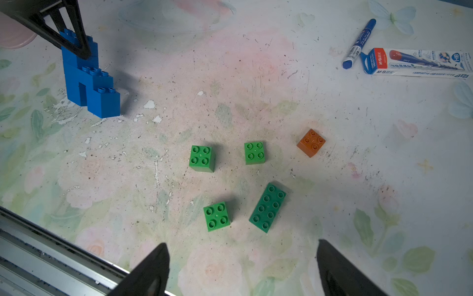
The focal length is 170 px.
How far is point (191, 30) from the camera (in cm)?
37.5
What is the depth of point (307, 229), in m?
0.260
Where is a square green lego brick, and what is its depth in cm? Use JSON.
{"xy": [253, 148], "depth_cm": 27.7}
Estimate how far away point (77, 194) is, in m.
0.284
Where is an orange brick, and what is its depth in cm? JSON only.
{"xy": [312, 142], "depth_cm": 27.5}
